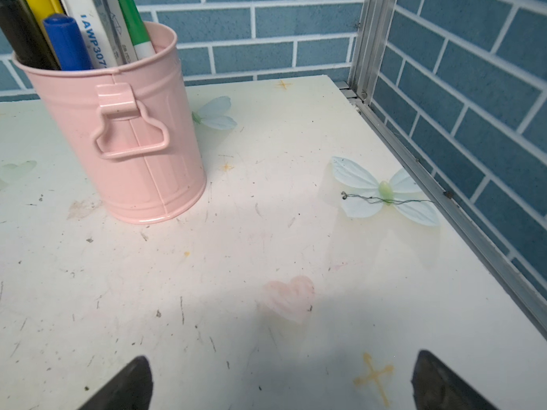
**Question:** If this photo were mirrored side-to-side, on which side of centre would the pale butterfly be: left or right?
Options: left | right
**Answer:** left

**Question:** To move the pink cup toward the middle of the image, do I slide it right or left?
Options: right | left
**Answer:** right

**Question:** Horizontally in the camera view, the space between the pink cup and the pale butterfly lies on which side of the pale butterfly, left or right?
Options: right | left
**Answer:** left

